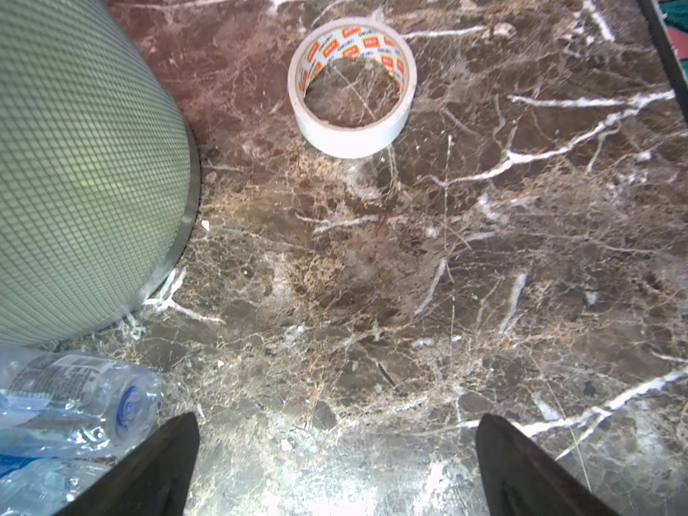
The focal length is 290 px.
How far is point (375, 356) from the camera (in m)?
0.197
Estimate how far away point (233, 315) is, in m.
0.207
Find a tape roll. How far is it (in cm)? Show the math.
Pixel: (354, 38)
Edge pixels: (287, 87), (415, 87)
Span in pixels = 415 − 287 = 128 px
Real span ≈ 9.0 cm
Depth = focal length × real span ÷ span in pixels = 290 × 9.0 ÷ 128 = 20.4 cm
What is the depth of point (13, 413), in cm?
15.5
